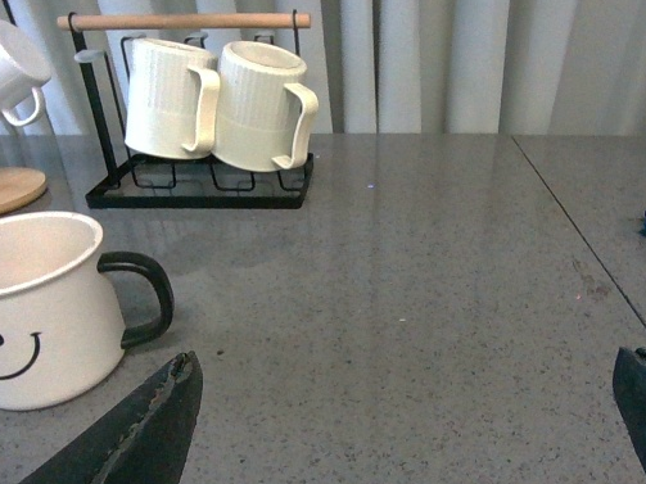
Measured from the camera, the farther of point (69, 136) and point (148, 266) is point (69, 136).
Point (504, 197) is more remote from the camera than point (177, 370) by 440 millimetres.
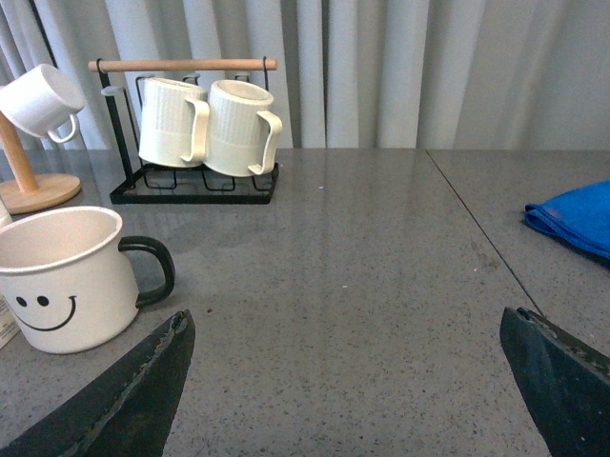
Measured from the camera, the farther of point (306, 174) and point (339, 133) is point (339, 133).
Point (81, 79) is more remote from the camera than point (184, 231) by 218 millimetres.
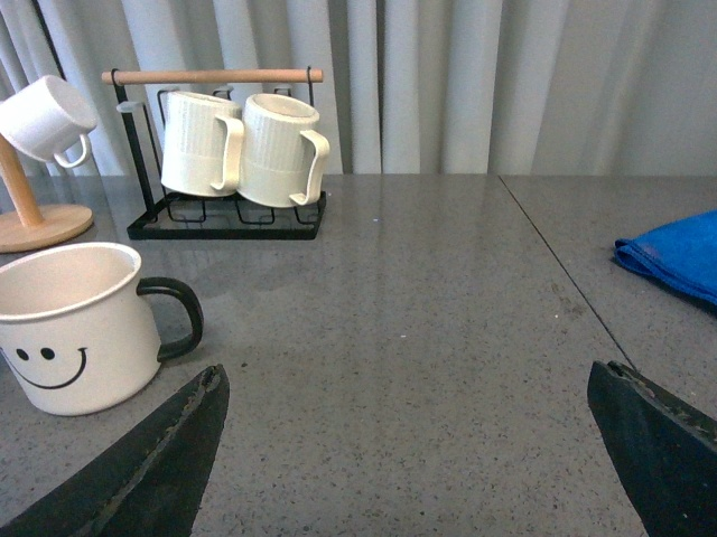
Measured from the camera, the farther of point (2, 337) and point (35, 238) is point (35, 238).
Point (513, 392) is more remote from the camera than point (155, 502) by 236 millimetres.
